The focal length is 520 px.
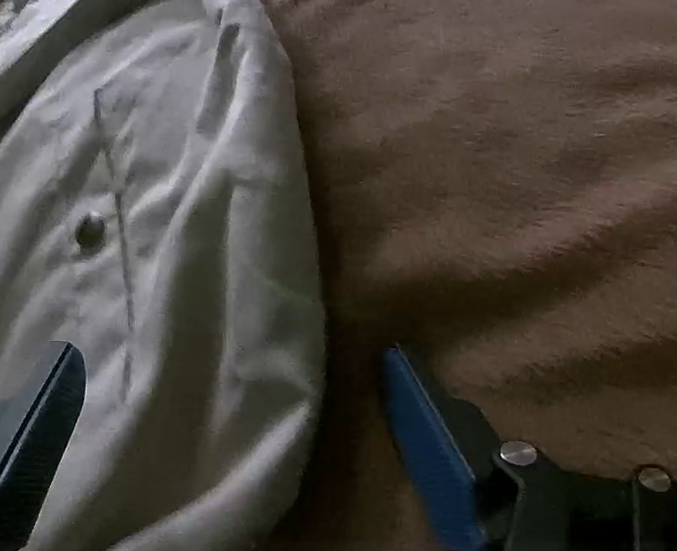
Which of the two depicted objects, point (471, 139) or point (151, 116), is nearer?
point (471, 139)

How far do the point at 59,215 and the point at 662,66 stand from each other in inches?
8.53

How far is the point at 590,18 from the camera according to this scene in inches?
5.04

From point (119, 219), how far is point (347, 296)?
3.62 inches

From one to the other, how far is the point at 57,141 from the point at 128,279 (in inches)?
4.16

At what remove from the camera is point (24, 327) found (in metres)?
0.18

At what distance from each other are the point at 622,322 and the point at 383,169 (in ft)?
0.24

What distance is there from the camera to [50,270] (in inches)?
7.35

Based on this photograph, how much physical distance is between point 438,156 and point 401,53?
1.66 inches

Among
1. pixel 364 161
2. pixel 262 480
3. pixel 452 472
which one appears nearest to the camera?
pixel 452 472

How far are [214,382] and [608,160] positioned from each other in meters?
0.11

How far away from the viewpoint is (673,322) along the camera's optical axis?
94 mm

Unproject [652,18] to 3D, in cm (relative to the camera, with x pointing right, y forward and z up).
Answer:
(9.0, 11.8, 6.6)

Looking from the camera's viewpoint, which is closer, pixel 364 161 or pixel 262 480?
pixel 262 480

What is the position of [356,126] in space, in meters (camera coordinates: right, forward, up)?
(0.006, 0.153, 0.043)

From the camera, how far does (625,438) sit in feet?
0.30

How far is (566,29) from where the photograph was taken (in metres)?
0.13

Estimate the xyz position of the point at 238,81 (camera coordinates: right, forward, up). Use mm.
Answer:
(-29, 154, 58)

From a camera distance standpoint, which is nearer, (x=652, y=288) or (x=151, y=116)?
(x=652, y=288)

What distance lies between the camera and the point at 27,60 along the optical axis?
283 millimetres

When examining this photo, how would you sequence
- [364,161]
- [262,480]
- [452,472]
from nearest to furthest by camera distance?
[452,472] < [262,480] < [364,161]

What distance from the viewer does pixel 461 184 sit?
5.12 inches

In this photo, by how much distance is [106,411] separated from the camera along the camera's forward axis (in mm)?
138
